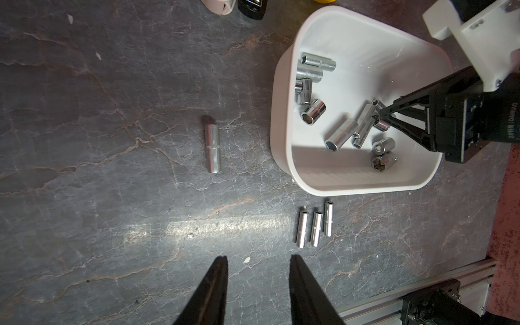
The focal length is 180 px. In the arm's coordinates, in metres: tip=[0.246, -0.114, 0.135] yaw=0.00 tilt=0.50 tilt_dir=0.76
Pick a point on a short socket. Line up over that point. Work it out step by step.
Short socket: at (317, 109)
Spot straight below the gripper: (218, 193)
Offset right in the image ≈ 0.119 m
Offset up in the image ≈ 0.092 m
Image right, in the arm's axes = (cos(yaw), sin(yaw)) = (cos(0.00), sin(0.00)) = (1.000, 0.000)
Image up, in the arm's axes = (-sin(yaw), cos(yaw)) = (0.000, 1.000)
Move = offset right × image right + offset up × image up = 0.119 × (1.000, 0.000) + 0.092 × (0.000, 1.000) = (0.119, 0.092) m
New position = tip + move = (0.246, -0.114) + (0.119, 0.092) = (0.365, -0.022) m
Distance to move = √(0.119² + 0.092²) = 0.150 m
Lined up already (within 0.02 m)? 0.150 ≥ 0.02, so no
